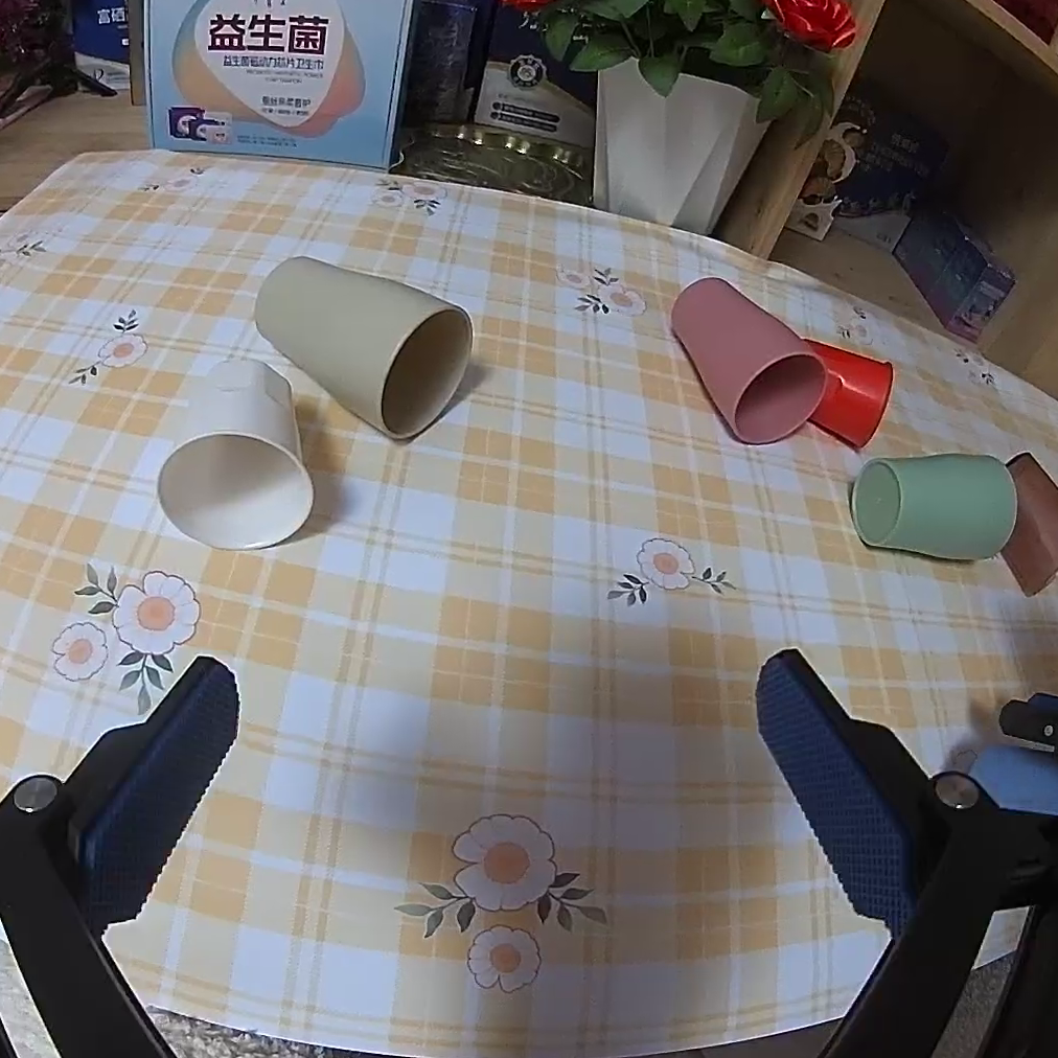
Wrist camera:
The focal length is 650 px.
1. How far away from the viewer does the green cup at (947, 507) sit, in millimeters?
315 millimeters
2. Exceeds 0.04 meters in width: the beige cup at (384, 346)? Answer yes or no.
yes
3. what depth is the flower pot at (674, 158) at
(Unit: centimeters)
49 centimeters
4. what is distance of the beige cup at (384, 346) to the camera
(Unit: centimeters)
28 centimeters
